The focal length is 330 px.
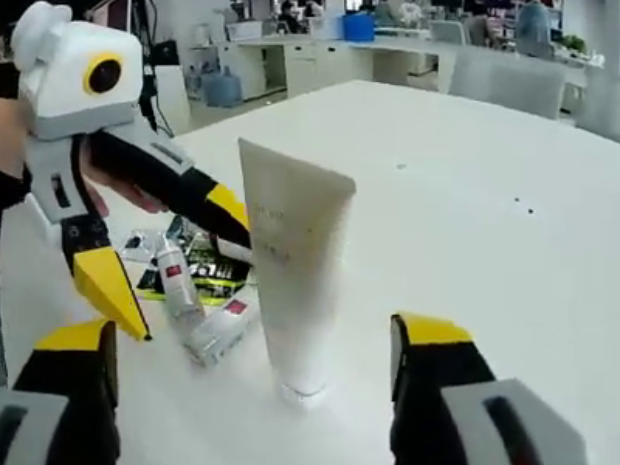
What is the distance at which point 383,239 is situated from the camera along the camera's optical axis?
0.369m

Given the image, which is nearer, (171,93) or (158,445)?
(158,445)

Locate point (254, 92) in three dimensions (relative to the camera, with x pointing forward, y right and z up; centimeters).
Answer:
(360.7, -63.2, 167.4)

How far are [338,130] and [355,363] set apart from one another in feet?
1.709

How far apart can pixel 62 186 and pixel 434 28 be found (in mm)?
3597

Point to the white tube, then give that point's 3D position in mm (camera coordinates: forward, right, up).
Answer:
[296, 267], at (134, -5, -14)

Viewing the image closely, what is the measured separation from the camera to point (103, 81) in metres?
0.142

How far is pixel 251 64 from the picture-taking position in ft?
11.172

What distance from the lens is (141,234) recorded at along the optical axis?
0.385 metres

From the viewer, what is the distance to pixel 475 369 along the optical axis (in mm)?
79

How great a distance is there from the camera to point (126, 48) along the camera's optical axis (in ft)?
0.467

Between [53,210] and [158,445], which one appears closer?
[53,210]

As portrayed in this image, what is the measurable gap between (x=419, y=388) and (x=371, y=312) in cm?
21.1

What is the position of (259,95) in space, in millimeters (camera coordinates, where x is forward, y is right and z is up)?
(3660, -583, 1653)

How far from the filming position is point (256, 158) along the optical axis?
0.128 metres

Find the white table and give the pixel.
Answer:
(568, 272)

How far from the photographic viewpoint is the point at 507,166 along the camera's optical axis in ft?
1.629

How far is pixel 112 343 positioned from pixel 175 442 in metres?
0.149

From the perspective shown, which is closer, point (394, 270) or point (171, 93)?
point (394, 270)
